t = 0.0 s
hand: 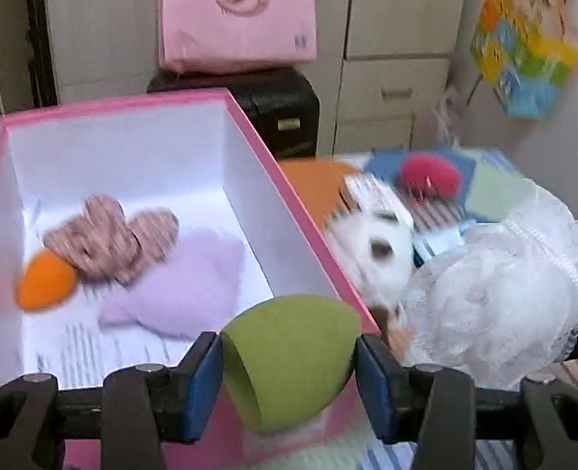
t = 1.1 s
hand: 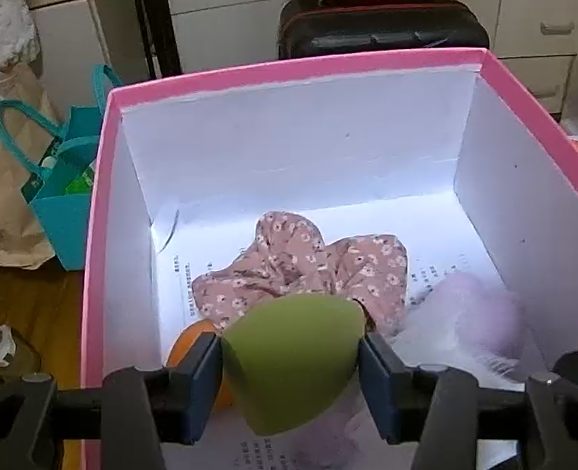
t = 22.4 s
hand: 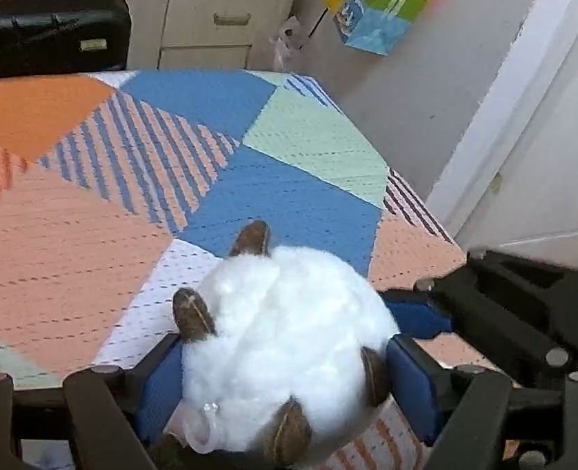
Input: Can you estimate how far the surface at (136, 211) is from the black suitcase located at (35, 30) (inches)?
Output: 24.9 in
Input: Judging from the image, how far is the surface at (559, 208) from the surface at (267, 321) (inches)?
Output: 47.7 in
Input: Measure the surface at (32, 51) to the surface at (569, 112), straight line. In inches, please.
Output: 39.1 in
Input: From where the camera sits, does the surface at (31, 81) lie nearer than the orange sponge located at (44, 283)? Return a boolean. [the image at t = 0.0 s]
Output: False
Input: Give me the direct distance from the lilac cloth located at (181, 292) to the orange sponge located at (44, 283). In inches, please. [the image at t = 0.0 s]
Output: 4.2 in
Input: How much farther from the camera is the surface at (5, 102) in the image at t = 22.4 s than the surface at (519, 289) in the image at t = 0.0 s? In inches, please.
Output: 8.1 in
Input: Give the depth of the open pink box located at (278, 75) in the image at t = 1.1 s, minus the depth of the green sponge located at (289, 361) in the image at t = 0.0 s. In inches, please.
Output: 4.1 in
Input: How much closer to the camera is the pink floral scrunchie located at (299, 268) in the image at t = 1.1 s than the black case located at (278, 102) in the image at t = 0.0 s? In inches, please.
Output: 29.8 in
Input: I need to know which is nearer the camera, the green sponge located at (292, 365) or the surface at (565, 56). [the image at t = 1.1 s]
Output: The green sponge located at (292, 365)
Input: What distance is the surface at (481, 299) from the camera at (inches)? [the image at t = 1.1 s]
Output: 9.5 in
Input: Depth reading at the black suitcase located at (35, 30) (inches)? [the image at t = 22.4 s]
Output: 29.6 in
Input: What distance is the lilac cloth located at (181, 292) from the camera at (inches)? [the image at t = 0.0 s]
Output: 13.8 in
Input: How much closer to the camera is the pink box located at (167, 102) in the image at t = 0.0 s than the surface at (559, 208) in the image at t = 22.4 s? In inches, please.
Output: 28.4 in
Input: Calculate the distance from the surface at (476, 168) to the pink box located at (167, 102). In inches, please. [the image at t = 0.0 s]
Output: 14.7 in
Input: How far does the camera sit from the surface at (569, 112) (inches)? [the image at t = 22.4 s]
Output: 34.3 in
